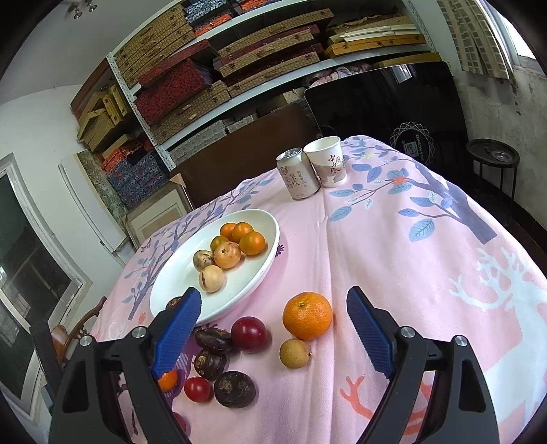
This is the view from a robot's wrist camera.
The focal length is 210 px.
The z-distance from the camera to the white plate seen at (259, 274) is 9.5in.
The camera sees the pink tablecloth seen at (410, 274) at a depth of 6.9in.
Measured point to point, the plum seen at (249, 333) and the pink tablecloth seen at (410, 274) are 6.7in apart.
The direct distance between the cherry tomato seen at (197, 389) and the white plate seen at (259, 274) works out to 6.0in.
